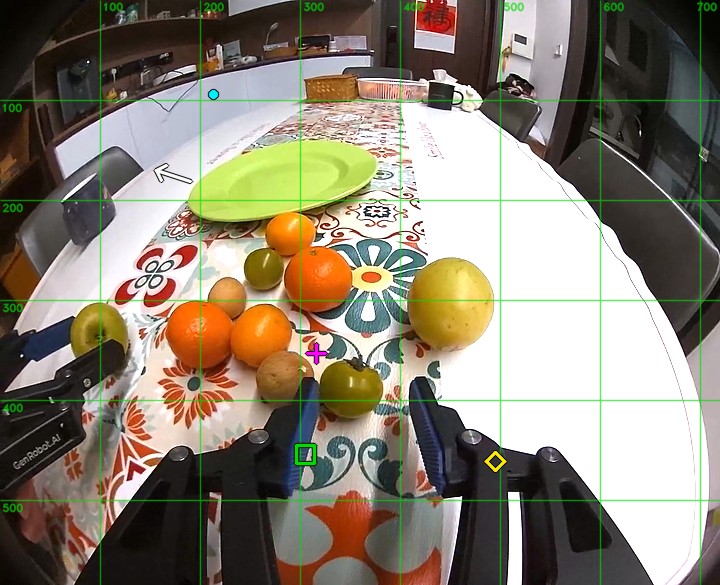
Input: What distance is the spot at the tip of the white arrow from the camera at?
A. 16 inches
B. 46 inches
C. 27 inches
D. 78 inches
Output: A
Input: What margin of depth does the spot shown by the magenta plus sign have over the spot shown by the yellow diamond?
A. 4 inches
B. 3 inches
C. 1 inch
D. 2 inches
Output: A
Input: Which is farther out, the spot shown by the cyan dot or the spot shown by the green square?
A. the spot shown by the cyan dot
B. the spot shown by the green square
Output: A
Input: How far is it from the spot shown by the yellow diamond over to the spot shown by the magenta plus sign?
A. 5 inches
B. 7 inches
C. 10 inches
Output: A
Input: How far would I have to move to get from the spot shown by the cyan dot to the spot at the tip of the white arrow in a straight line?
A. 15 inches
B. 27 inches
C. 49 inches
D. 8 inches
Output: C
